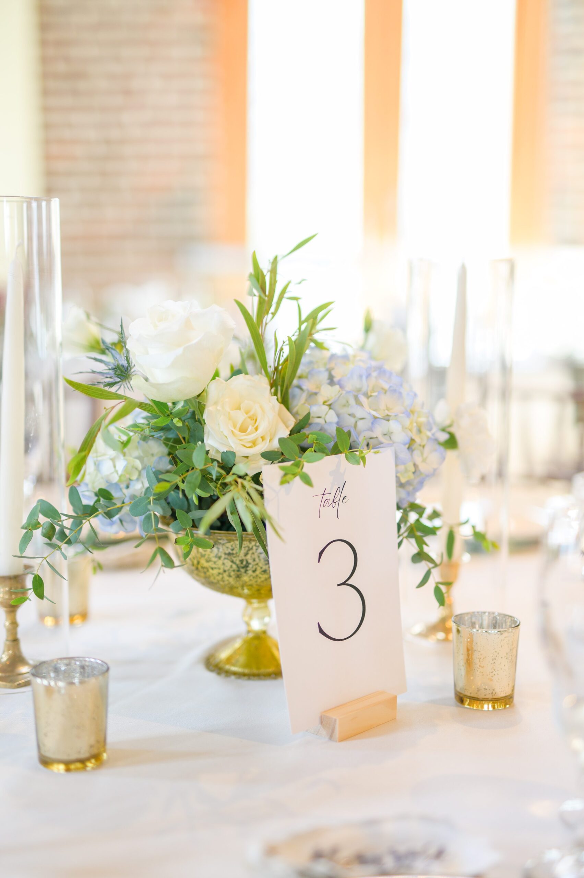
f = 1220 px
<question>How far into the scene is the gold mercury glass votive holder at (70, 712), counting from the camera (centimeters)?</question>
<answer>71.8 cm.</answer>
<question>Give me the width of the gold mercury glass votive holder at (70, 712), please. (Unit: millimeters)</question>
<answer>Approximately 43 mm.</answer>
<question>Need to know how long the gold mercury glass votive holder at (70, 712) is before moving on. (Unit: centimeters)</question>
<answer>around 6.7 cm</answer>
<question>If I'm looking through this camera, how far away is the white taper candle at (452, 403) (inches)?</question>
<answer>38.9 in from the camera.</answer>
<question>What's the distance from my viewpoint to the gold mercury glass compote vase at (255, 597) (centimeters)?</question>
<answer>The depth is 87.6 cm.</answer>
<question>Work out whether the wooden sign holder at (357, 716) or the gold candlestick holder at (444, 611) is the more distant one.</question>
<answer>The gold candlestick holder, by depth.</answer>
